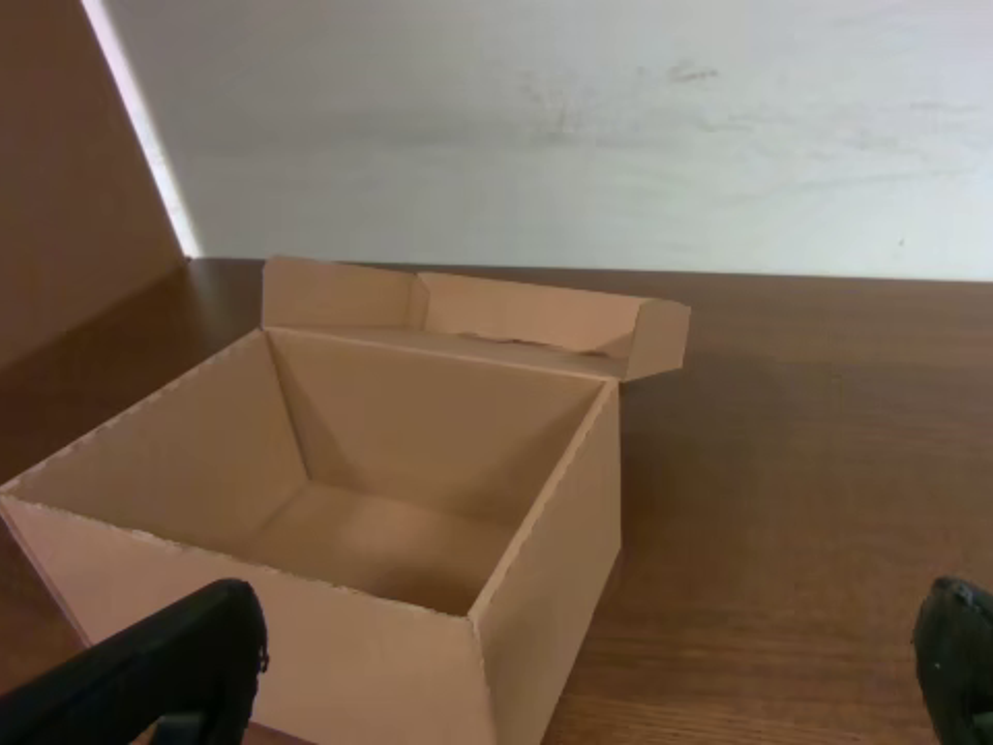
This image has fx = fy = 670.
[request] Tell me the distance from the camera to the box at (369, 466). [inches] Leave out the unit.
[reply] 14.3
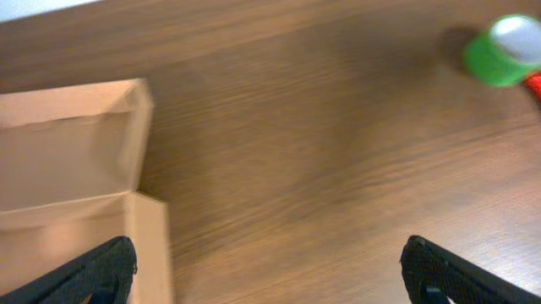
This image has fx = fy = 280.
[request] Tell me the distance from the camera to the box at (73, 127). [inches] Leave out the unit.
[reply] 14.6
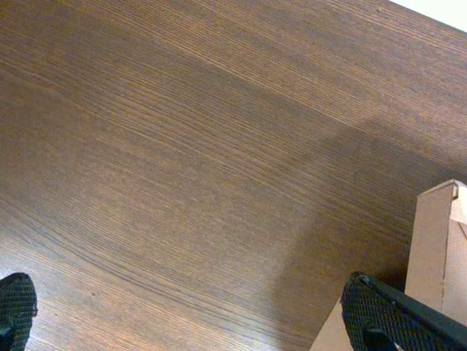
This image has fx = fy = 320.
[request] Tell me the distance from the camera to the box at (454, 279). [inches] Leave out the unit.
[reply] 11.3
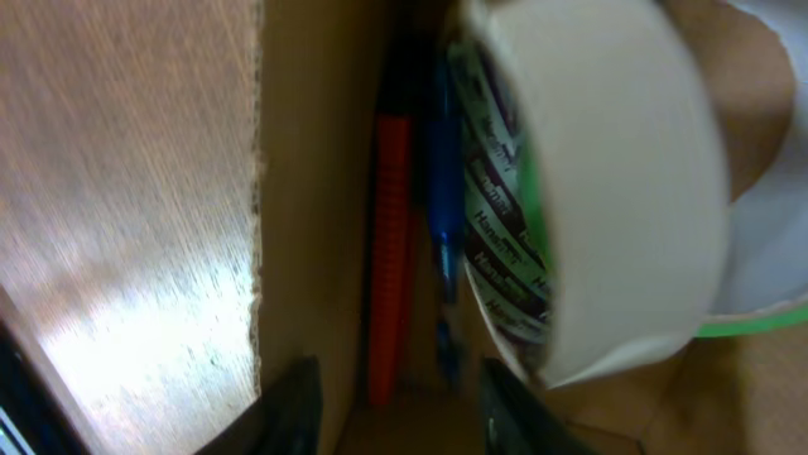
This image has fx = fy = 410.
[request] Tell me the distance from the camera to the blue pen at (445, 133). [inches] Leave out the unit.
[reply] 5.3
